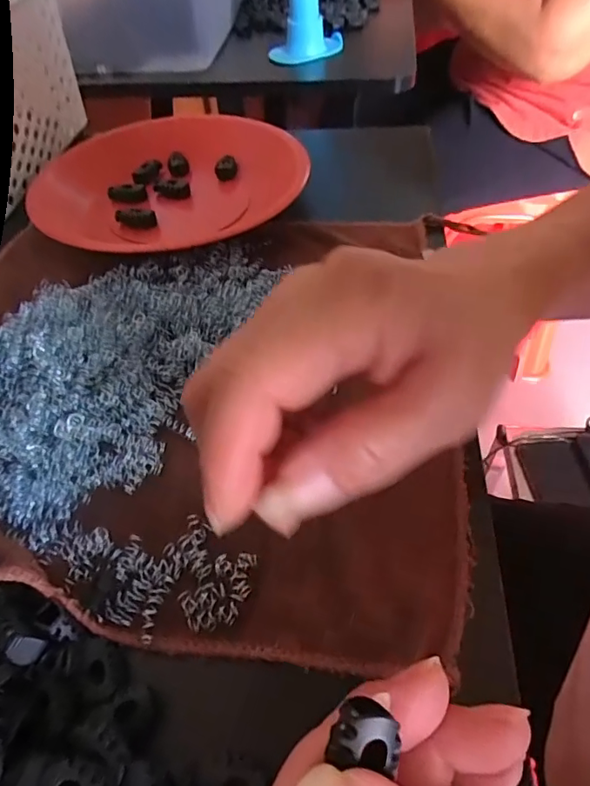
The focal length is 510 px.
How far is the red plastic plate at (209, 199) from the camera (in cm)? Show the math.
Opposite edges: (25, 206), (311, 166)
Physical size ≈ 22.5 cm
Size in pixels = √((311 − 25)² + (206 − 166)²) = 289 px
Distance from the camera = focal length × physical size / size in pixels = 510 × 22.5 / 289 = 39.7 cm
